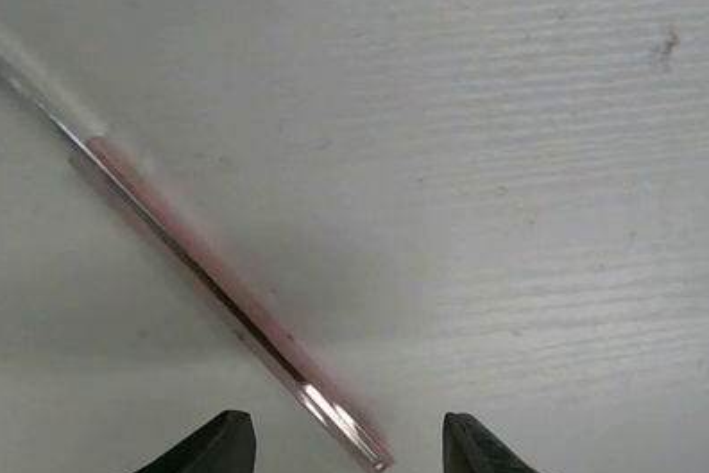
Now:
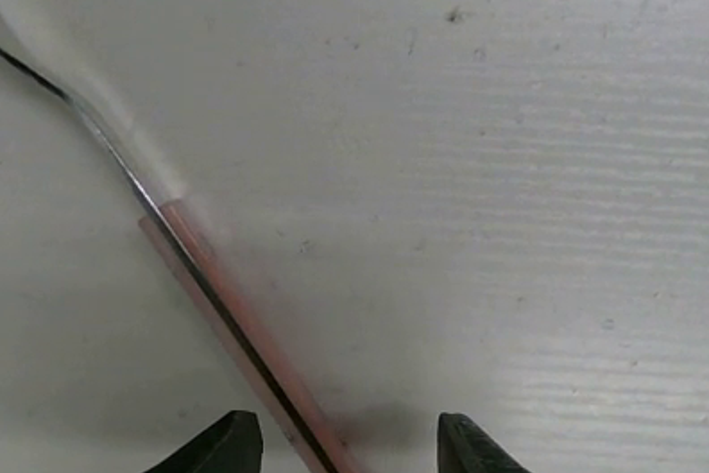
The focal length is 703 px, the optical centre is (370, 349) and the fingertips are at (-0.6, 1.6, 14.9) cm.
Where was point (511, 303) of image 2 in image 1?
[413, 185]
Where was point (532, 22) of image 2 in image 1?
out of view
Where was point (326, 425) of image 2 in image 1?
[272, 322]
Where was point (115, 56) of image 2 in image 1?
[18, 11]
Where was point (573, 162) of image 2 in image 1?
[445, 48]
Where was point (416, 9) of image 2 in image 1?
out of view
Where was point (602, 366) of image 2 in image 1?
[503, 229]
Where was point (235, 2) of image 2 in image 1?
out of view
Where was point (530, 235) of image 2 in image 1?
[419, 120]
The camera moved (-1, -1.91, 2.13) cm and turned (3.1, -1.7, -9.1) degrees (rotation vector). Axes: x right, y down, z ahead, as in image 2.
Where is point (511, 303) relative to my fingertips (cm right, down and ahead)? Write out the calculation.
Same point in image 1: (413, 185)
Lens distortion: small
With the camera's turn undone = (413, 185) rotated by (-3.1, 1.7, 9.1) degrees = (456, 234)
Parallax in y = 234 - 303 = -69 px
Pixels from centre = 234 - 349 = -115 px
Depth = (focal length · move down - pixels from centre · move ahead) / parallax = (703 · (-1.91) - (-115) · 2.13) / (-69) = (-1342.73 - (-244.95)) / (-69) = -1097.78 / (-69) = 15.9 cm
Right of the camera = (x - centre x) · depth / focal length = (511 - 370) · 15.9 / 703 = 3.2 cm
Down from the camera = (y - centre y) · depth / focal length = (303 - 349) · 15.9 / 703 = -1.0 cm
Offset = (right, down, depth) - fingertips = (3.2, -1.0, 15.9) - (-0.6, 1.6, 14.9) = (3.8, -2.6, 1.0) cm
Would closing now pinch that exact spot? no
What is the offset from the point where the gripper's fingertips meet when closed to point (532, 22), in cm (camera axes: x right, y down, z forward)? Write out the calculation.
Same point in image 1: out of view, so can't triangulate
Depth by eye ≈ 14.1 cm
Right of the camera = (x - centre x) · depth / focal length = (532 - 370) · 14.1 / 703 = 3.2 cm
Down from the camera = (y - centre y) · depth / focal length = (22 - 349) · 14.1 / 703 = -6.6 cm
Offset = (right, down, depth) - fingertips = (3.2, -6.6, 14.1) - (-0.6, 1.6, 14.9) = (3.8, -8.2, -0.8) cm
Would closing now pinch that exact spot? no
